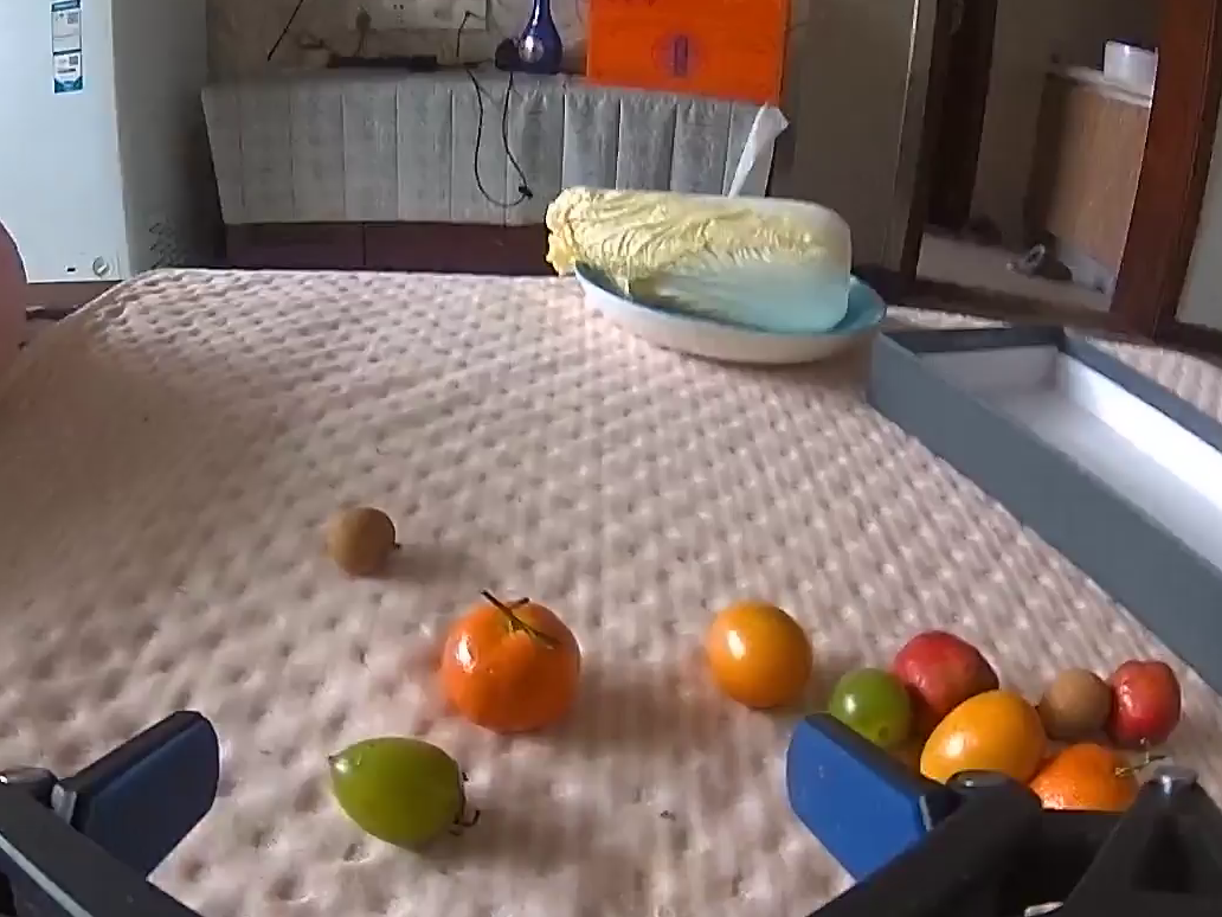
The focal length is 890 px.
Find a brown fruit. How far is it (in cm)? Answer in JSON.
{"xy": [362, 540], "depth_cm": 31.4}
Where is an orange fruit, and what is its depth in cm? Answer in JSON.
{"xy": [759, 653], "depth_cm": 25.7}
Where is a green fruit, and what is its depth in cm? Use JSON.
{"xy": [398, 793], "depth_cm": 21.0}
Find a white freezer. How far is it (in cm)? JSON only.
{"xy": [13, 93], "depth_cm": 147.7}
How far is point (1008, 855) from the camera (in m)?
0.078
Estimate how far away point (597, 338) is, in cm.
53.0
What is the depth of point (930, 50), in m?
1.852
